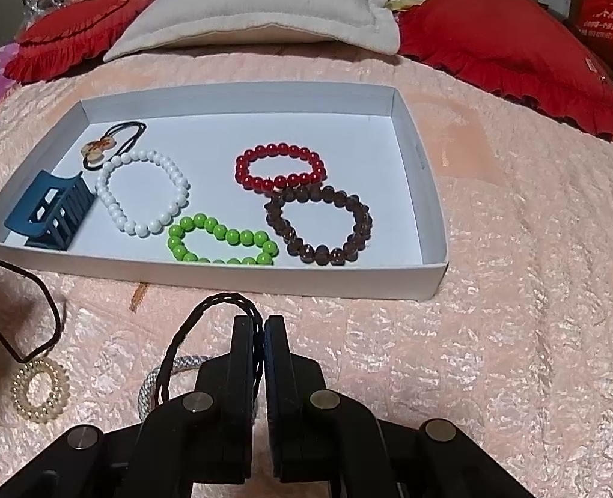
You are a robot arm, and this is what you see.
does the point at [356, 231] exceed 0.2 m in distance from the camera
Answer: Yes
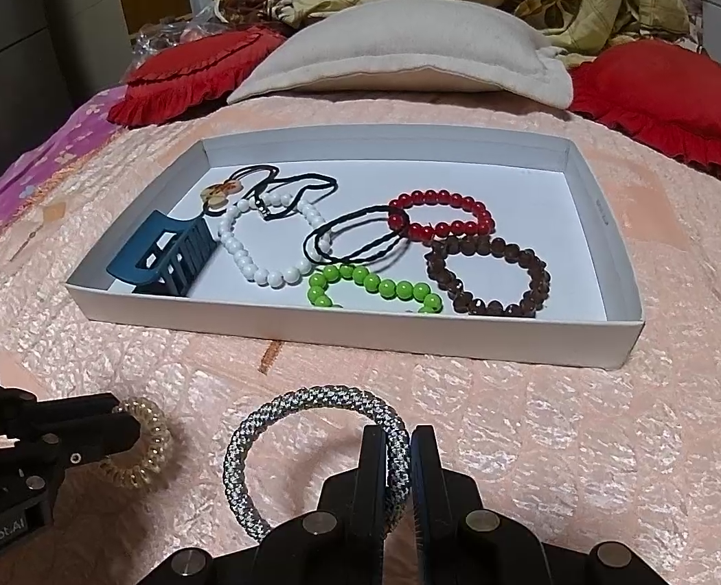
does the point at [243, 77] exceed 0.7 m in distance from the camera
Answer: No
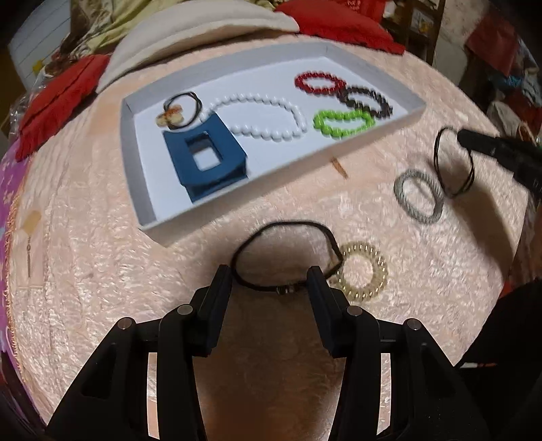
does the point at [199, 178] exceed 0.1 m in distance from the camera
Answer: Yes
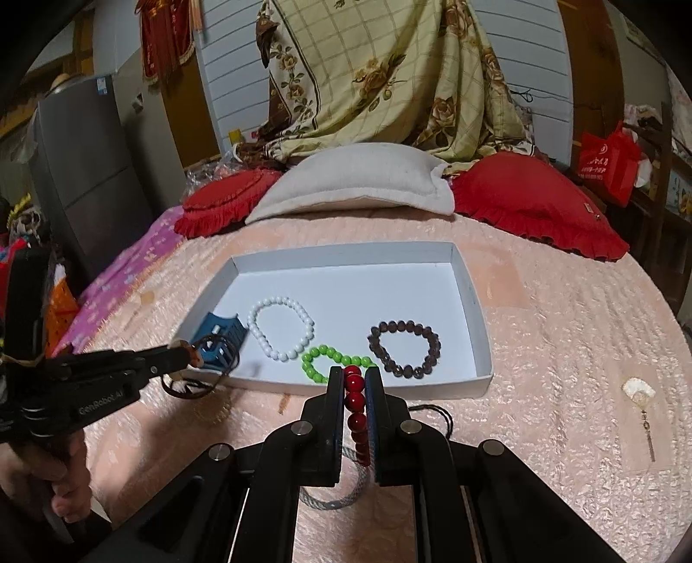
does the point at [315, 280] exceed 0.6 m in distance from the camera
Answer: No
